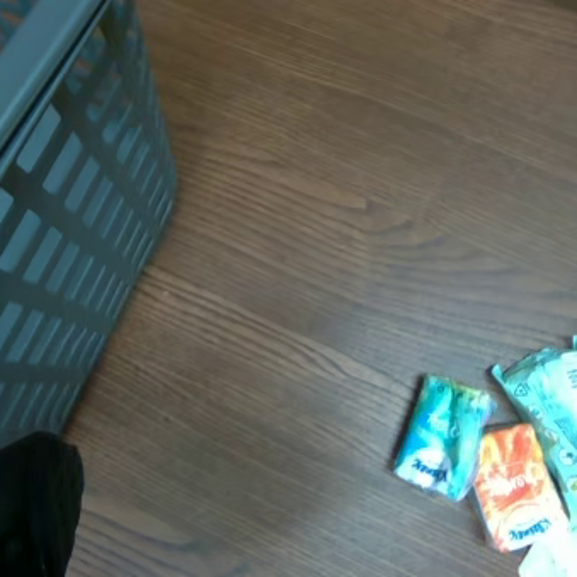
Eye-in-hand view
Measured from the camera, the orange packet located at (x=523, y=511) is 0.373 m away.
The real-world width of the orange packet located at (x=523, y=511) is close to 0.053 m.
